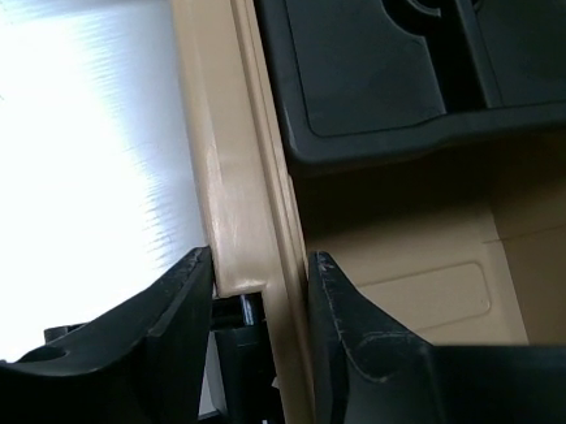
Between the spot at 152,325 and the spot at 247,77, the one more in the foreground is the spot at 152,325.
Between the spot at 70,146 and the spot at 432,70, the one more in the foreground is the spot at 432,70.
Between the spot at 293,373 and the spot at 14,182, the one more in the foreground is the spot at 293,373.
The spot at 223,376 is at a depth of 15.6 centimetres.
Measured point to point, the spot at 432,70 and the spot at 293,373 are 12.7 centimetres apart.
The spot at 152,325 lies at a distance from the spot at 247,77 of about 9.3 centimetres.
